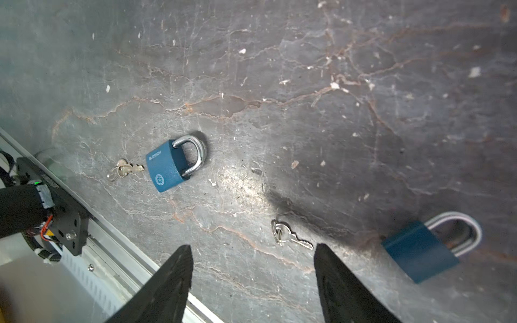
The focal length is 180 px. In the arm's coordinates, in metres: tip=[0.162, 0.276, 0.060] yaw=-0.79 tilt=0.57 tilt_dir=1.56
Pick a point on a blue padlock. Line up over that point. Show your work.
Blue padlock: at (421, 253)
Going straight down, the gripper lands at: (278, 220)
Offset right in the picture ≈ 0.082 m
Offset up in the picture ≈ 0.000 m
Picture right, in the arm's axes = (cos(yaw), sin(yaw)) = (cos(-0.79), sin(-0.79)) = (0.704, -0.710)
Picture up, in the arm's axes = (-sin(yaw), cos(yaw)) = (0.710, 0.704)
Move = offset right × picture right + offset up × picture up = 0.082 × (0.704, -0.710) + 0.000 × (0.710, 0.704) = (0.058, -0.058) m
New position = tip + move = (0.162, 0.276) + (0.058, -0.058) = (0.220, 0.218) m
Distance to move = √(0.058² + (-0.058)²) = 0.082 m
Lined up already (within 0.02 m)? 0.082 ≥ 0.02, so no
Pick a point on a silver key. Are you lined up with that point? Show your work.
Silver key: at (280, 229)
Going straight down, the gripper lands at: (278, 220)
Offset right in the picture ≈ 0.002 m
Offset up in the picture ≈ -0.006 m
Picture right, in the arm's axes = (cos(yaw), sin(yaw)) = (cos(-0.79), sin(-0.79)) = (0.704, -0.710)
Picture up, in the arm's axes = (-sin(yaw), cos(yaw)) = (0.710, 0.704)
Move = offset right × picture right + offset up × picture up = 0.002 × (0.704, -0.710) + (-0.006) × (0.710, 0.704) = (-0.003, -0.006) m
New position = tip + move = (0.162, 0.276) + (-0.003, -0.006) = (0.159, 0.270) m
Distance to move = √((-0.003)² + (-0.006)²) = 0.007 m
Lined up (within 0.02 m)? 0.007 < 0.02, so yes
